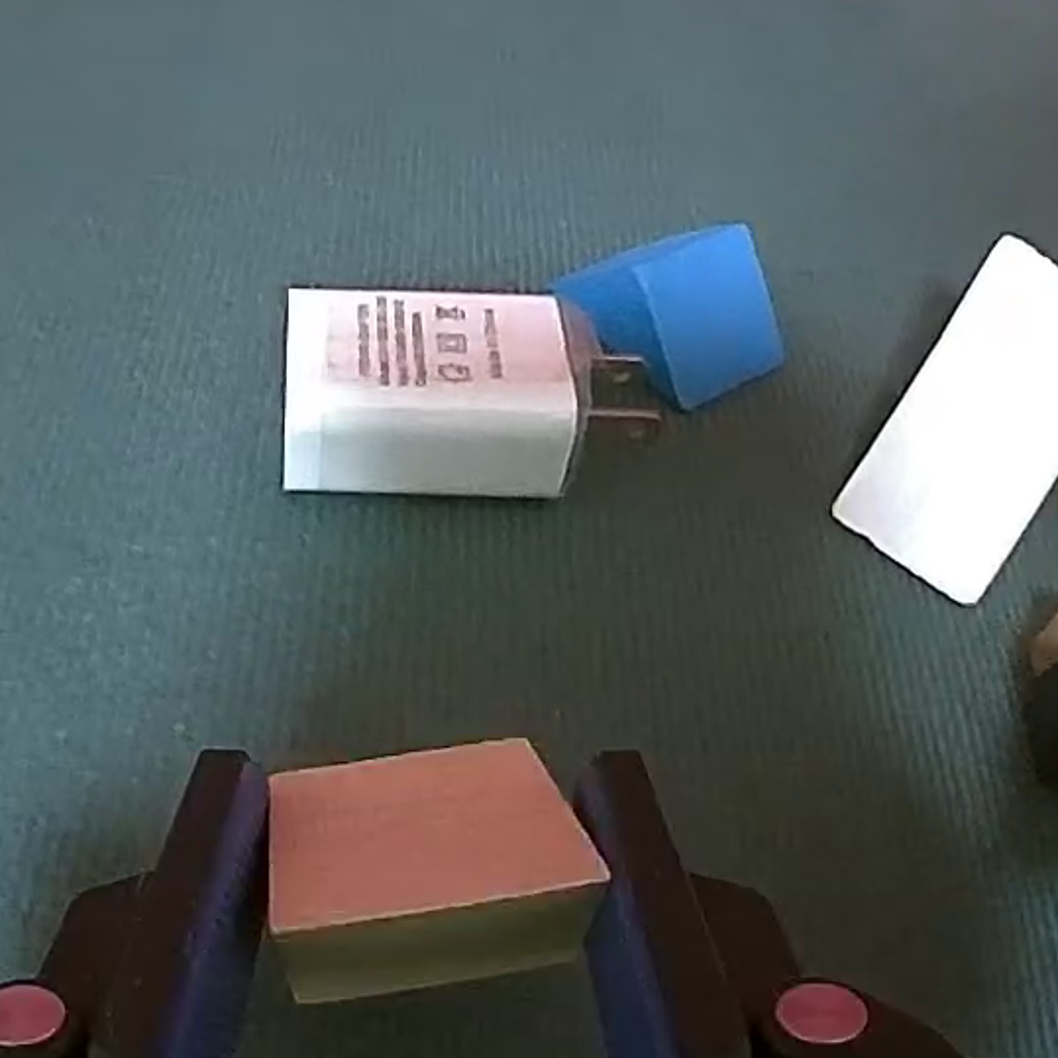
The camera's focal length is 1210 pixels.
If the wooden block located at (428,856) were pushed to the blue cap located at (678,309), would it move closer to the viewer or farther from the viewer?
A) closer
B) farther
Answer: B) farther
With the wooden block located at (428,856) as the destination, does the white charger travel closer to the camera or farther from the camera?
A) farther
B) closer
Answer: B) closer
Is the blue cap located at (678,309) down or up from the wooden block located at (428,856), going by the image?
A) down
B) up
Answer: B) up
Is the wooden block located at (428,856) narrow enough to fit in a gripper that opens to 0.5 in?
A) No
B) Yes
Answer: A) No
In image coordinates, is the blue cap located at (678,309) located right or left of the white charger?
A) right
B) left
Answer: A) right
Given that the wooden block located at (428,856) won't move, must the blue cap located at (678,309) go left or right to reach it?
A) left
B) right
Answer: A) left
